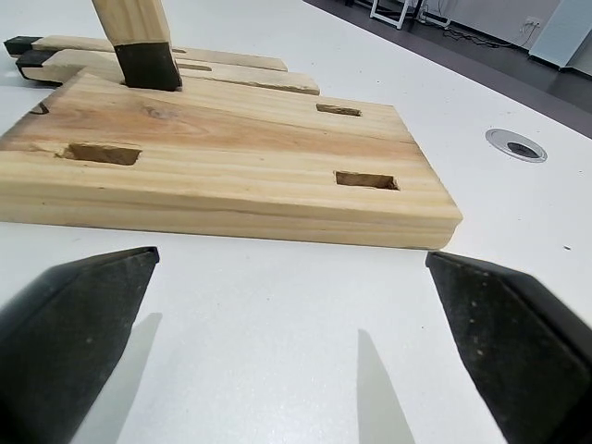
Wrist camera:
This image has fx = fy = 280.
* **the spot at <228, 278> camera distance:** 12.7 cm.
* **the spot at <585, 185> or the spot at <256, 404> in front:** The spot at <256, 404>.
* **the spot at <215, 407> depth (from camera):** 9.5 cm.
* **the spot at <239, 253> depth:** 13.7 cm.
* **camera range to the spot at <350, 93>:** 29.2 cm.
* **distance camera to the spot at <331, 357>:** 11.1 cm.
